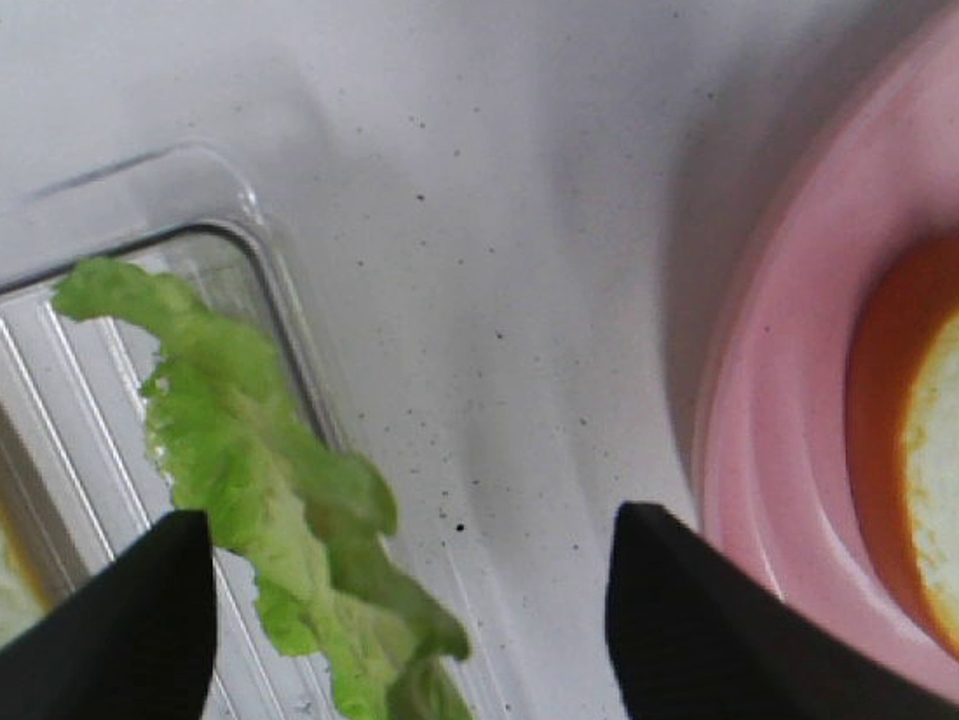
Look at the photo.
**Centring the bread slice at (909,358) horizontally in the frame: does it need to travel right or left?**
left

**In terms of horizontal position, does the pink plate at (886,180) sit left of the gripper? True or false?**
false

**Vertical direction only, in the image: which way is the pink plate at (886,180) from the bread slice at (909,358), up or down?**
up

**Is 3 inches forward too short, in the sense that the gripper's fingertips would stop short of the bread slice at (909,358)? True or false?**
false

